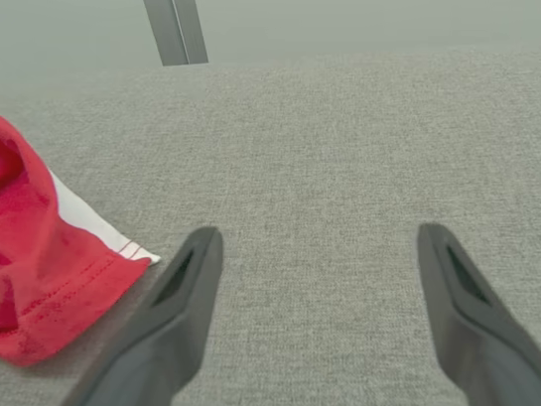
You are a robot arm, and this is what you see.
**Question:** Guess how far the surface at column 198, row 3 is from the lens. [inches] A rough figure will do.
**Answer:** 27 inches.

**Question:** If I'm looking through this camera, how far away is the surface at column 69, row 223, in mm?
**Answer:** 195 millimeters.

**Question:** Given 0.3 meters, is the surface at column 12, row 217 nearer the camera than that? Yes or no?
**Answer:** Yes.

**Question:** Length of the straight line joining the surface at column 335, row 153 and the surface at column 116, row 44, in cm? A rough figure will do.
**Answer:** 58 centimeters.

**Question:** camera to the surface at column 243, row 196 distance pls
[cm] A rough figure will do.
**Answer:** 25 centimeters.

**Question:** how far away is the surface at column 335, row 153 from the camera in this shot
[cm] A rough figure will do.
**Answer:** 27 centimeters.

